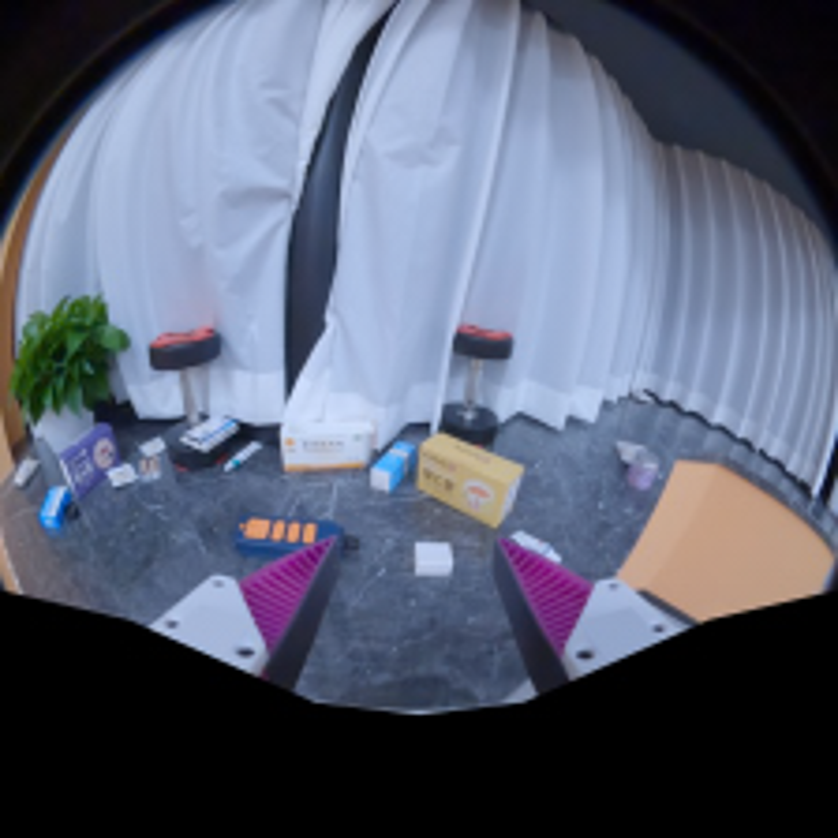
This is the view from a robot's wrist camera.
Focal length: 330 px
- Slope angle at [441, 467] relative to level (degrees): 90
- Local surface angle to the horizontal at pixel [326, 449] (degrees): 85
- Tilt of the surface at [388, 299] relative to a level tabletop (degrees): 89
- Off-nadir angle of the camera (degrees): 66
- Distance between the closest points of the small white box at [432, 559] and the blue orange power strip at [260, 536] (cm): 9.2
